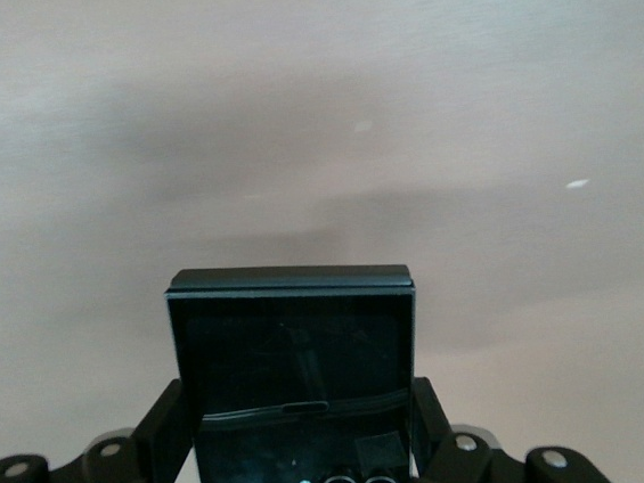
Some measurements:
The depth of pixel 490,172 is 19.0 cm.
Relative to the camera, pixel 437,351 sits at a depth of 22.4 cm.
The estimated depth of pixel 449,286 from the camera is 21.1 cm.
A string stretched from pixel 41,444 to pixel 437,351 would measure 22.4 cm.
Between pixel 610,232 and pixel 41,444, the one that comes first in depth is pixel 610,232.
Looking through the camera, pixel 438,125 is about 18.4 cm away.
